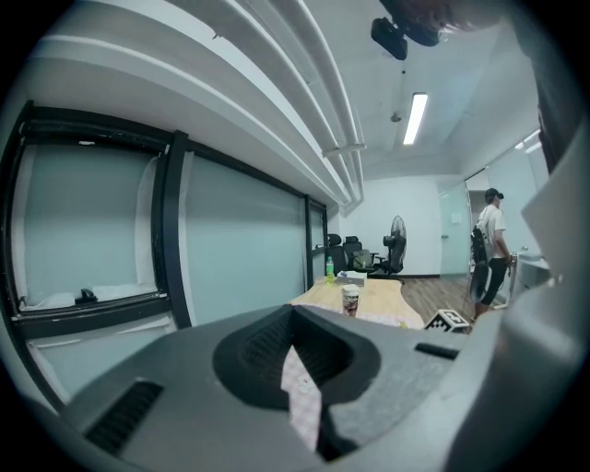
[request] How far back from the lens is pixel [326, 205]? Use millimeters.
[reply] That's 2752 millimeters.
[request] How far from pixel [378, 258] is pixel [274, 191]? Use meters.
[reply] About 2.569 meters, straight-line.
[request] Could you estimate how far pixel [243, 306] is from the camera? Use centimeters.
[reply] Maybe 103.1 centimeters.
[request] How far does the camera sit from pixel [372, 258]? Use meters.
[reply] Looks like 2.741 meters.
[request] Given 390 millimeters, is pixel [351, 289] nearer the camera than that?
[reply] nope
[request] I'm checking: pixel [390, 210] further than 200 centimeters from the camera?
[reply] yep
